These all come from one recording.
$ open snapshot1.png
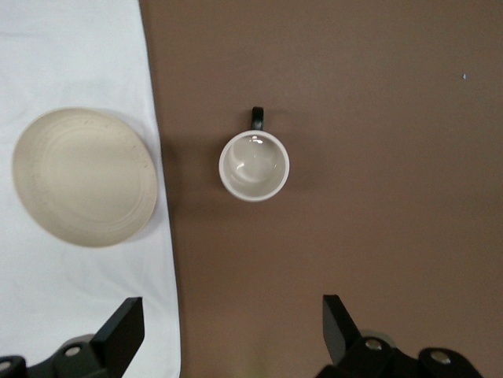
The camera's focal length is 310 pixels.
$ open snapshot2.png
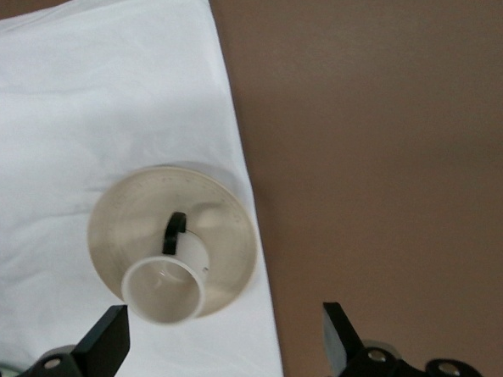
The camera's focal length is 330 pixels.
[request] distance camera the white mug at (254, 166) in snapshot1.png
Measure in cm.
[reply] 49.7
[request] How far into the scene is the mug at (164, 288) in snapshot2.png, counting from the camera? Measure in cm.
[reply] 46.0
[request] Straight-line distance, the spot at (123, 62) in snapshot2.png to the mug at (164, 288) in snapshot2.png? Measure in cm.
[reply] 30.3
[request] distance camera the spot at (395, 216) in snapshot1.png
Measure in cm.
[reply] 52.2
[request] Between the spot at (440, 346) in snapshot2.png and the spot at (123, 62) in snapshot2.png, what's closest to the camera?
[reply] spot at (123, 62) in snapshot2.png
